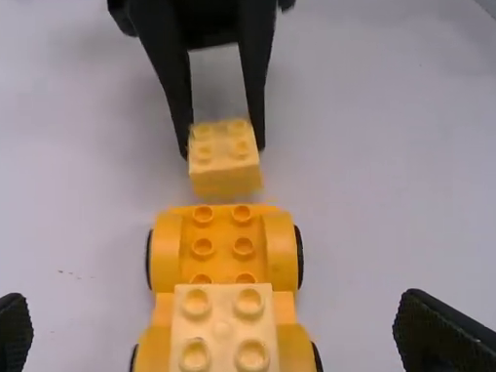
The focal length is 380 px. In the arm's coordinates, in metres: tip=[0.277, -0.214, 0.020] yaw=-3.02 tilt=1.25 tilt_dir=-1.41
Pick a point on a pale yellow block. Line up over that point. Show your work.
Pale yellow block: pixel (223, 357)
Going straight down, the gripper lands at: (222, 345)
Error right in the image ≈ 0.001 m
Error up in the image ≈ -0.003 m
Image right, in the arm's axes = (cos(yaw), sin(yaw)) = (cos(-3.02), sin(-3.02)) = (-0.993, -0.121)
Image up, in the arm's axes = (-sin(yaw), cos(yaw)) = (0.121, -0.993)
Move = error right × image right + error up × image up = 0.001 × (-0.993, -0.121) + (-0.003) × (0.121, -0.993) = (-0.001, 0.003) m
Target = tip + move = (0.277, -0.214) + (-0.001, 0.003) = (0.276, -0.211) m
Distance to move = √((-0.001)² + 0.003²) = 0.003 m
Already lined up (within 0.02 m)? 0.003 < 0.02, so yes
